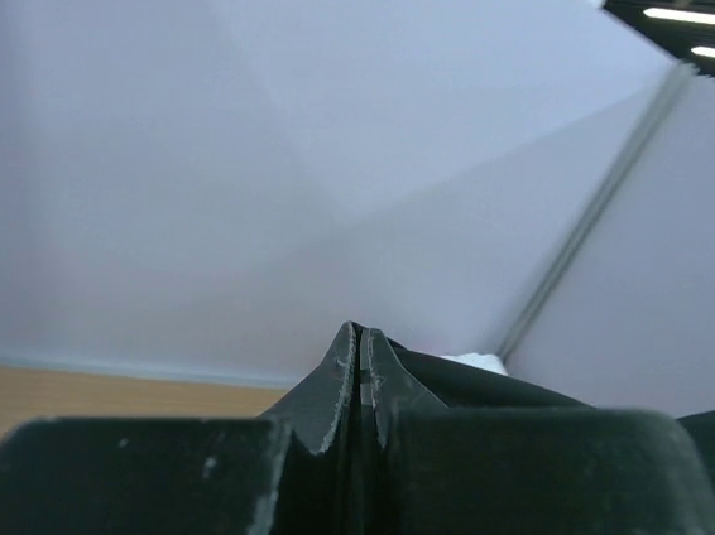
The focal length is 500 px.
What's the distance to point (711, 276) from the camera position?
approximately 0.877 meters

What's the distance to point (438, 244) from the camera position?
approximately 1.043 meters

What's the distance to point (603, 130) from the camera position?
approximately 1.005 meters

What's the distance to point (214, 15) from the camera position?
approximately 0.699 meters

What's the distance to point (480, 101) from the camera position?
approximately 0.890 meters

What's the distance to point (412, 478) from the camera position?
approximately 0.035 meters

